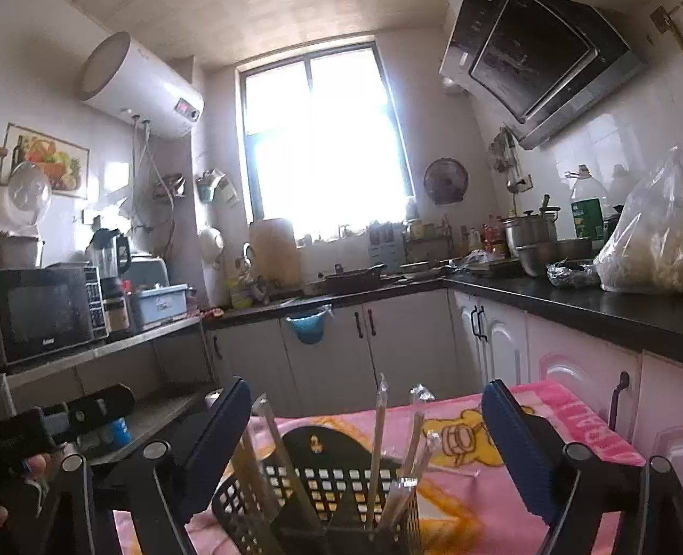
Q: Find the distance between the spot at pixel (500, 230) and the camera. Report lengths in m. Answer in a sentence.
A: It's about 1.70 m away.
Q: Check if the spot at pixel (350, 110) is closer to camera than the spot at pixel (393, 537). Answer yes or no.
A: No
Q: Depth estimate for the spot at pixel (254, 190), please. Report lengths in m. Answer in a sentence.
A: It's 2.27 m away.
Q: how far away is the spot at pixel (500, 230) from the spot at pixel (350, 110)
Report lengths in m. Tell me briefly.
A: About 1.37 m apart.
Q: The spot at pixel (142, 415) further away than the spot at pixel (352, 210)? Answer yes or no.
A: No
